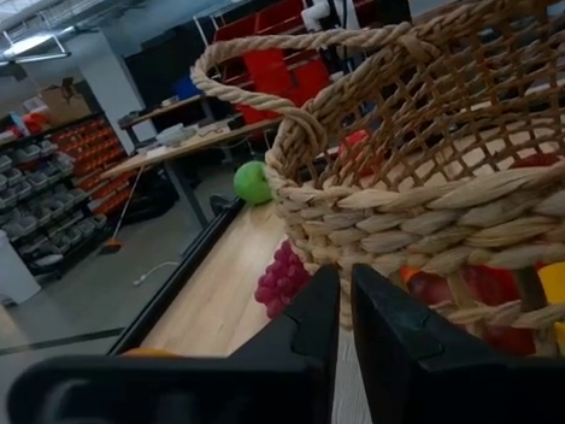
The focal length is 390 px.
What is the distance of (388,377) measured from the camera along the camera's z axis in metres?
0.073

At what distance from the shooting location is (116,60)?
192.25 inches

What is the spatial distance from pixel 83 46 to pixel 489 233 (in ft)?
18.826

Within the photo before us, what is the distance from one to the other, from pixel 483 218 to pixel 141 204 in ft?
14.380

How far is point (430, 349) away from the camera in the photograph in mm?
59

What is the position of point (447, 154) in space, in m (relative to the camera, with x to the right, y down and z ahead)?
(0.132, -0.046, 0.301)

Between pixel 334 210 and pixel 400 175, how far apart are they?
6.63 inches

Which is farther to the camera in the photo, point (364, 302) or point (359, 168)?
point (359, 168)

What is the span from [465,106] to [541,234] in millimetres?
214

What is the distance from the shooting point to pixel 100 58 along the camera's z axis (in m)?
4.908

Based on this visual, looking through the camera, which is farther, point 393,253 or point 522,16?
point 522,16

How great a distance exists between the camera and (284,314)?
7.3 centimetres

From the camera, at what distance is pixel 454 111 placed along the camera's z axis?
0.285m

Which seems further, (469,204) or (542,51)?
(542,51)

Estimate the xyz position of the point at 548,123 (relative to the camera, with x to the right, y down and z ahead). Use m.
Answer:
(0.196, -0.066, 0.271)

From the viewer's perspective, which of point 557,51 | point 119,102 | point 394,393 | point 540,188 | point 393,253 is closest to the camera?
point 394,393

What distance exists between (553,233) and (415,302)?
0.050m

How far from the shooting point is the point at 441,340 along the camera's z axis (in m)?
0.062

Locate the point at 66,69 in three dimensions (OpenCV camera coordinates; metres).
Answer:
(-2.596, -1.727, 4.943)

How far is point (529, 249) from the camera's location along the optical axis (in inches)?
3.94

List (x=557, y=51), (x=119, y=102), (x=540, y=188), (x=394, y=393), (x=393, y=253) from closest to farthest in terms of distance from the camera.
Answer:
1. (x=394, y=393)
2. (x=540, y=188)
3. (x=393, y=253)
4. (x=557, y=51)
5. (x=119, y=102)

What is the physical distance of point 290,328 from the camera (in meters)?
0.068

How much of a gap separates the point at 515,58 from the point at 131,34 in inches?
210.83
